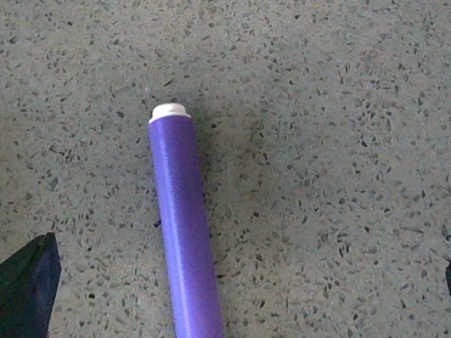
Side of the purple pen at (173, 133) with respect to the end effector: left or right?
From what I can see, left.

